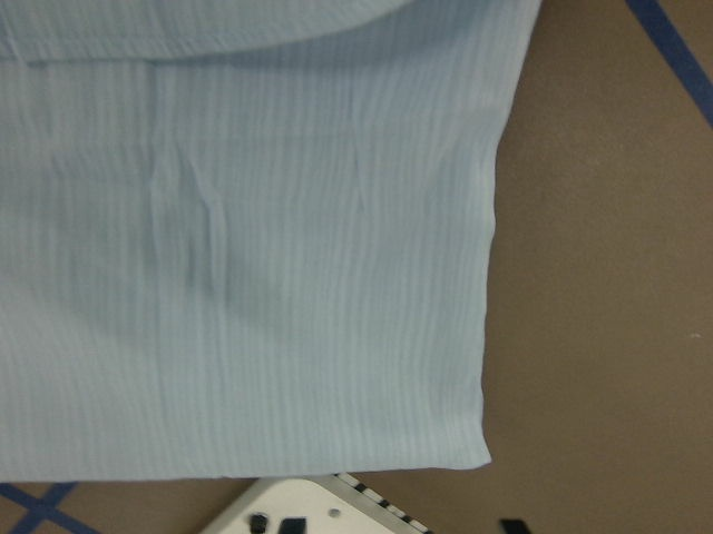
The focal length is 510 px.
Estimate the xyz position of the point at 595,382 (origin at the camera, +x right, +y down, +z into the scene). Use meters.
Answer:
(0.130, 0.064, 0.281)

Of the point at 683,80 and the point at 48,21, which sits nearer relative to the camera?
the point at 48,21

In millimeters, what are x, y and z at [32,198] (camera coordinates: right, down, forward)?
(-139, -29, 219)

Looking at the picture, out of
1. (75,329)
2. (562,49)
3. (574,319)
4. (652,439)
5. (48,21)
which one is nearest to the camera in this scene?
(48,21)

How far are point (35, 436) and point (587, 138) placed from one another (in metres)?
0.30

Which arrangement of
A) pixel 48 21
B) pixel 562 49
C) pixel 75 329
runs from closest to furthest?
pixel 48 21 < pixel 562 49 < pixel 75 329

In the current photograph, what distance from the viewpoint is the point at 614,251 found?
25.3 cm

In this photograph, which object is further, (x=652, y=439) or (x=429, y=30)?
(x=652, y=439)

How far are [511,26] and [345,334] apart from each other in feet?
0.50

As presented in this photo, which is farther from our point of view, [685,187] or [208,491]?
[208,491]

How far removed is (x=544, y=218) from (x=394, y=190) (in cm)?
7.5

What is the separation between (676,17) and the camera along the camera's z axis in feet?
0.70

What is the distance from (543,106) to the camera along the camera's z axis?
22.5cm

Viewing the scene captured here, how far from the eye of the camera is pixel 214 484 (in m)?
0.28

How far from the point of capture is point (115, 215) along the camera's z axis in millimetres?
224

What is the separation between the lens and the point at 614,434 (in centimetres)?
29.6

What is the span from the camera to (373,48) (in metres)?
0.21

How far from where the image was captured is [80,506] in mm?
284

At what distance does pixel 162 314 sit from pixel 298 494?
0.12 m

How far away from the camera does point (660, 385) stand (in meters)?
0.29

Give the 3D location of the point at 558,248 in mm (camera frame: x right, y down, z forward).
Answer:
(98, -8, 250)

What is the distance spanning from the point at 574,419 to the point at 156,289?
9.20 inches

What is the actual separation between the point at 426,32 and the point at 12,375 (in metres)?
0.24
